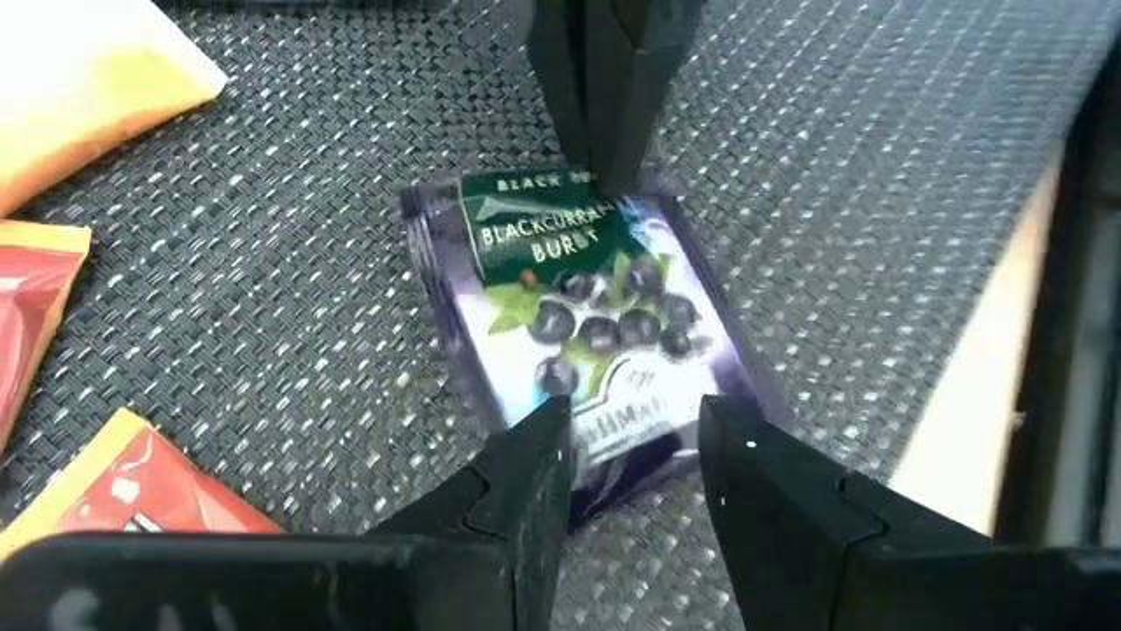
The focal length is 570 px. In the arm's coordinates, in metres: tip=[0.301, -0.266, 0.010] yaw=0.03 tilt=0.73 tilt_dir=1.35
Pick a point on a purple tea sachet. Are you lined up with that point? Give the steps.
Purple tea sachet: pixel (578, 333)
Going straight down, the gripper lands at: (613, 424)
Offset right in the picture ≈ -0.007 m
Offset up in the picture ≈ 0.018 m
Picture right, in the arm's axes = (cos(yaw), sin(yaw)) = (cos(0.03), sin(0.03)) = (1.000, 0.030)
Picture up, in the arm's axes = (-sin(yaw), cos(yaw)) = (-0.030, 1.000)
Move = offset right * picture right + offset up * picture up = -0.007 * (1.000, 0.030) + 0.018 * (-0.030, 1.000) = (-0.008, 0.018) m
New position = tip + move = (0.301, -0.266) + (-0.008, 0.018) = (0.293, -0.248) m
Length of the move = sqrt((-0.008)^2 + 0.018^2) = 0.01970 m
Lined up (within 0.02 m)? 0.01970 < 0.02, so yes
